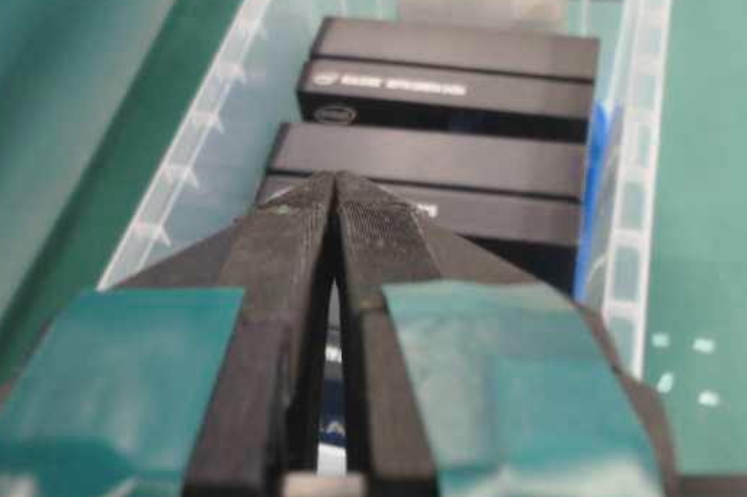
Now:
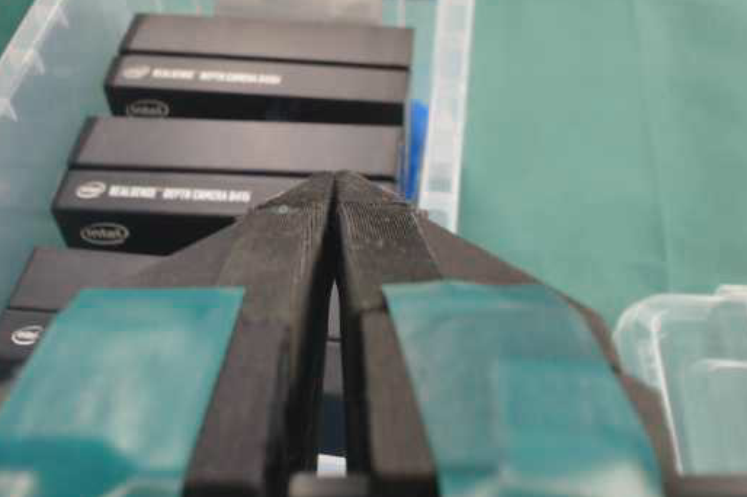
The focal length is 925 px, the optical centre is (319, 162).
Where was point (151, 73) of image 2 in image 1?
[340, 80]
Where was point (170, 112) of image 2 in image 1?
[356, 118]
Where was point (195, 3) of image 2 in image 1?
[379, 1]
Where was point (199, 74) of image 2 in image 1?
[386, 83]
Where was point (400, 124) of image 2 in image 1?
[584, 140]
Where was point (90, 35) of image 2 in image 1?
[284, 41]
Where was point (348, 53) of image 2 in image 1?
[532, 63]
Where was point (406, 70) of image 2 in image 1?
[591, 83]
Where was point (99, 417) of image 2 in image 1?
on the gripper
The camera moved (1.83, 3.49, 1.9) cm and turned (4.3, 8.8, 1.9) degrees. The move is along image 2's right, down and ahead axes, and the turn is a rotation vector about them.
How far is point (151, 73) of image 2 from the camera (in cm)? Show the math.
Match in image 1: (340, 80)
Lens distortion: small
Without the rotation = (340, 80) rotated by (-4.3, -8.8, -1.9) degrees = (196, 151)
Parallax in y = 151 − 73 = 78 px
Pixels from centre = 151 − 162 = -11 px
Depth = (focal length × move down − pixels from centre × move ahead) / parallax = (925 × 3.49 − (-11) × 1.9) / 78 = (3228.25 − (-20.9)) / 78 = 3249.15 / 78 = 41.7 cm
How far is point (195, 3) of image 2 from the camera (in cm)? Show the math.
Match in image 1: (379, 1)
Lens distortion: small
Without the rotation = (379, 1) rotated by (-4.3, -8.8, -1.9) degrees = (233, 72)
Parallax in y = 72 − 3 = 69 px
Pixels from centre = 72 − 162 = -90 px
Depth = (focal length × move down − pixels from centre × move ahead) / parallax = (925 × 3.49 − (-90) × 1.9) / 69 = (3228.25 − (-171)) / 69 = 3399.25 / 69 = 49.3 cm
